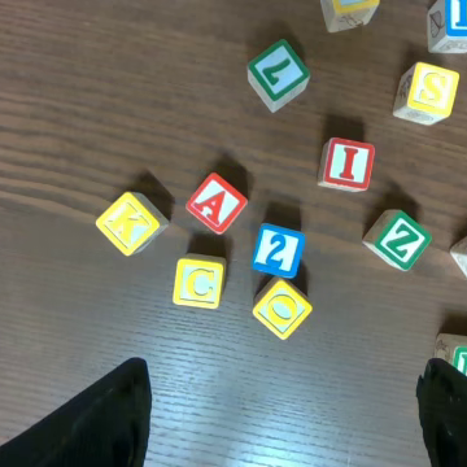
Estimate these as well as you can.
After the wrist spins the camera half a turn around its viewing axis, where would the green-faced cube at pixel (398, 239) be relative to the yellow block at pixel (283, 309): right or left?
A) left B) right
A
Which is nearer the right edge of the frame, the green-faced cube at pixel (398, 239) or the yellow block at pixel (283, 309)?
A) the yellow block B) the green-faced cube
B
